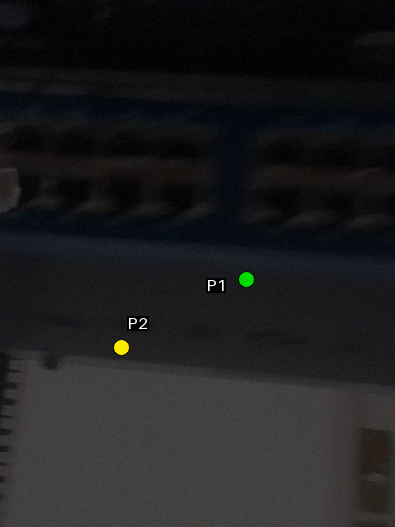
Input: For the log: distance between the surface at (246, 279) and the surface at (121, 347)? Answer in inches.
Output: about 6.5 inches
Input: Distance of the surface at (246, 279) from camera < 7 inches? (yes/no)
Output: no
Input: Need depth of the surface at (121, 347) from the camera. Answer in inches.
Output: about 17.3 inches
